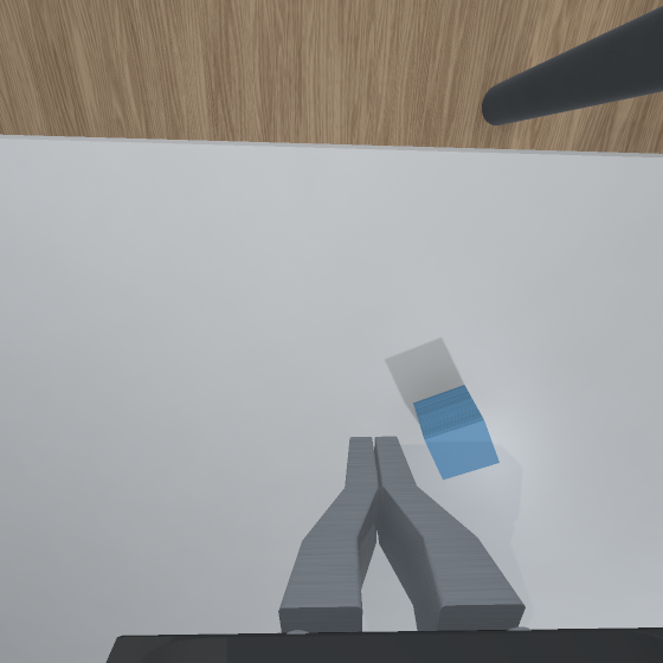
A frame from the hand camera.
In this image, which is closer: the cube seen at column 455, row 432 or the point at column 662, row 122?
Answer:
The cube seen at column 455, row 432 is closest.
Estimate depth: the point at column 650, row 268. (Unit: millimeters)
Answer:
It's roughly 218 mm from the lens.
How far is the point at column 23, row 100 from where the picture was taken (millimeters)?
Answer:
It's roughly 897 mm from the lens.
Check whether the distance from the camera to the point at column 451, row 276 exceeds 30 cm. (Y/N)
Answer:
N.
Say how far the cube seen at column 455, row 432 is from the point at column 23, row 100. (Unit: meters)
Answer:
My estimate is 1.254 m.
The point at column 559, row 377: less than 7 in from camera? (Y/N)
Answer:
N.
